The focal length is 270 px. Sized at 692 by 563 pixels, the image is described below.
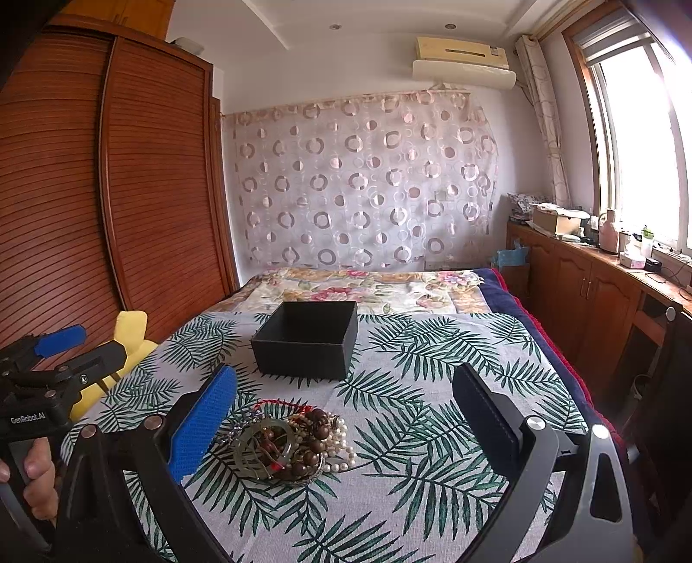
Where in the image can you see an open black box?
(308,340)

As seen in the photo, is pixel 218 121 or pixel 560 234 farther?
pixel 218 121

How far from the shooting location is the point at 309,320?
1.455ft

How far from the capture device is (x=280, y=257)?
237.3 cm

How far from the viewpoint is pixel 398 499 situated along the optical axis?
17.4 centimetres

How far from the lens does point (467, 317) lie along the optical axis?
45.1 centimetres

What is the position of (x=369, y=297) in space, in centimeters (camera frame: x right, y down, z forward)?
(11.8, 2.7, 128.8)

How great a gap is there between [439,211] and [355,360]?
6.430 feet

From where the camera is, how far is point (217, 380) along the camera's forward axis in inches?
3.69

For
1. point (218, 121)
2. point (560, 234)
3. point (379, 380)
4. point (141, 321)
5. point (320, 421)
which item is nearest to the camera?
point (320, 421)

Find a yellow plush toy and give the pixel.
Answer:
[125,342]

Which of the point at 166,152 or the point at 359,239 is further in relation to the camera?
the point at 359,239

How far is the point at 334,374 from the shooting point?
1.097ft

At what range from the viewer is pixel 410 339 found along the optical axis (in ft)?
1.342

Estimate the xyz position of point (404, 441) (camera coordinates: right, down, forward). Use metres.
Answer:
(0.060, 0.151, 0.235)

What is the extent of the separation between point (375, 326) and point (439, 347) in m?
0.123

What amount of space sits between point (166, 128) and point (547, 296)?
232.8 cm

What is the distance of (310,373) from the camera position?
340mm

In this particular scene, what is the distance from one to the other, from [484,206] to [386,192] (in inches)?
32.81
